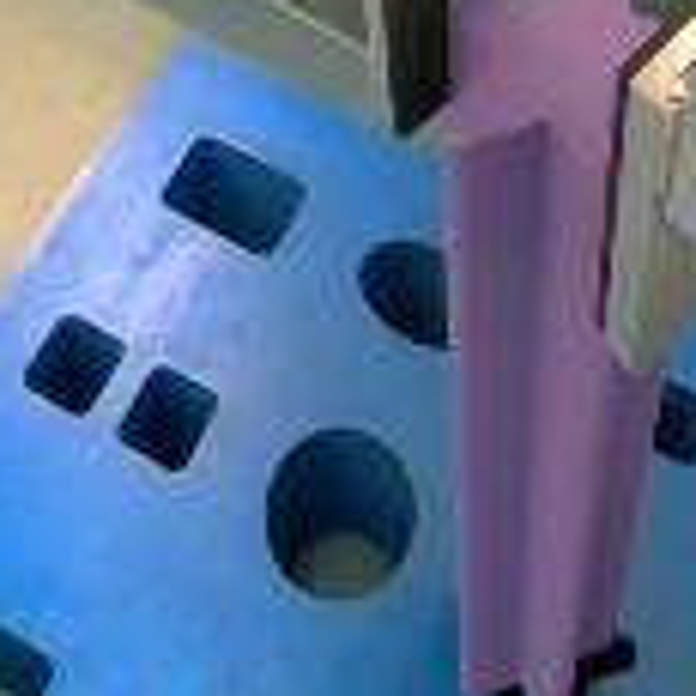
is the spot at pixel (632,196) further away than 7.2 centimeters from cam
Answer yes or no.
Yes.
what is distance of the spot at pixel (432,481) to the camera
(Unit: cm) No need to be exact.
That's 28 centimeters.
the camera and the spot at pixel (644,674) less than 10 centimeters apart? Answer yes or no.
No.
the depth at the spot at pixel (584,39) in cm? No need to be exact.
Roughly 14 centimeters from the viewpoint.
